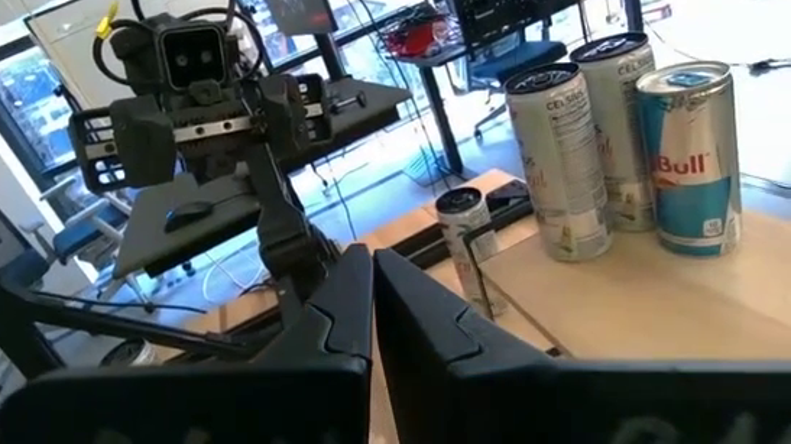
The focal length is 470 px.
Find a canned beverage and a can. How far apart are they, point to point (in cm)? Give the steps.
Canned beverage: pixel (686, 90), depth ~ 29.7 cm
Can: pixel (615, 61), depth ~ 33.6 cm
Difference across the image ~ 3.6 cm
Depth difference = 33.6 - 29.7 = 3.9 cm
Straight-line distance = sqrt(difference across the image**2 + depth difference**2) = sqrt(3.6**2 + 3.9**2) = 5.3 cm
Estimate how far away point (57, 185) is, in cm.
309.8
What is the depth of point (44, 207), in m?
3.124
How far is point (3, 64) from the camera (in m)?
3.121
